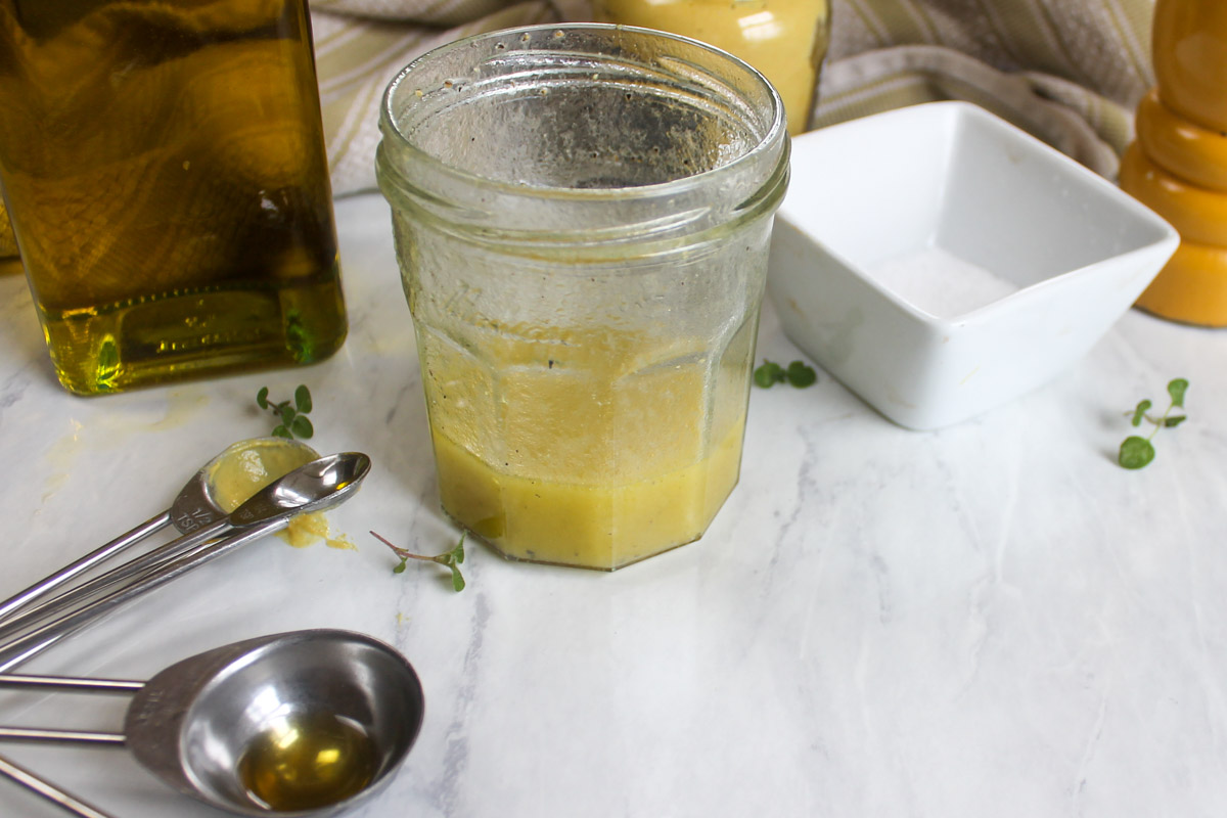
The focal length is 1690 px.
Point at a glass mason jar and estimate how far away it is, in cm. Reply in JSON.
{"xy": [583, 278], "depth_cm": 30.8}
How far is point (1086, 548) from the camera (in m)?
0.361
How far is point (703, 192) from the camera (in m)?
0.303
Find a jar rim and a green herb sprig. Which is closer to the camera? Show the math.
Jar rim: pixel (566, 191), depth ≈ 29.5 cm
Green herb sprig: pixel (441, 559), depth ≈ 34.7 cm
Compare the depths: 29.5 < 34.7
Closer to the camera: jar rim
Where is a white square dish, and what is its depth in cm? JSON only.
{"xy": [952, 260], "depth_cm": 43.4}
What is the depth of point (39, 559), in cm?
34.6
